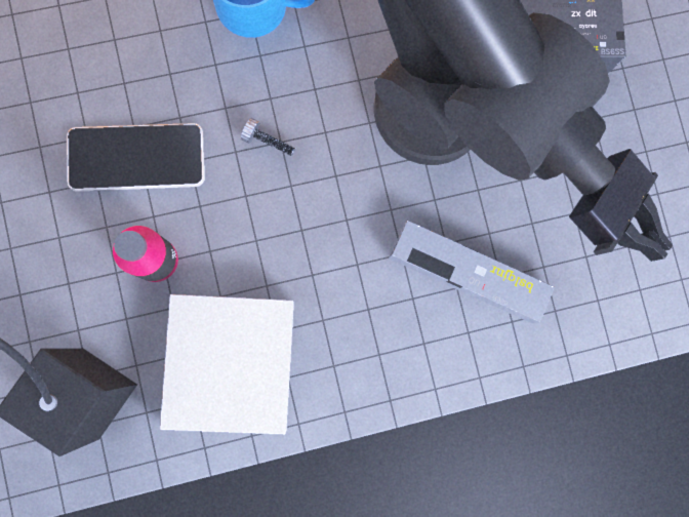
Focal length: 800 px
<question>Please report the distance between the lens and the box located at column 227, row 364.
A) 42 cm B) 130 cm C) 89 cm D) 61 cm</question>
<answer>C)</answer>
<question>Distance from camera: which is greater, the bottle located at column 145, row 253 or the phone located at column 134, row 157?
A) the phone B) the bottle</question>
<answer>A)</answer>
<question>What is the Euclidean distance between the box located at column 227, row 364 and the bottle located at column 145, row 253?
A) 16 cm B) 24 cm C) 37 cm</question>
<answer>A)</answer>
<question>What's the z-distance of the bolt located at column 265, row 137 from the camera?
A) 47 cm B) 33 cm C) 95 cm D) 67 cm</question>
<answer>C)</answer>
<question>What depth would a depth sensor at the camera report for the spot at column 200, row 81?
A) 98 cm B) 169 cm</question>
<answer>A)</answer>
<question>Determine whether the spot at column 244, row 326 is positioned farther from the camera than the spot at column 447, row 437.
A) Yes B) No</question>
<answer>B)</answer>
<question>Give me the range from the camera to the spot at column 630, row 471.
A) 390 cm B) 255 cm C) 167 cm D) 597 cm</question>
<answer>C)</answer>
<question>Could you estimate how far the spot at column 219, row 423 is from the camera?
A) 20 cm B) 42 cm C) 89 cm D) 10 cm</question>
<answer>C)</answer>
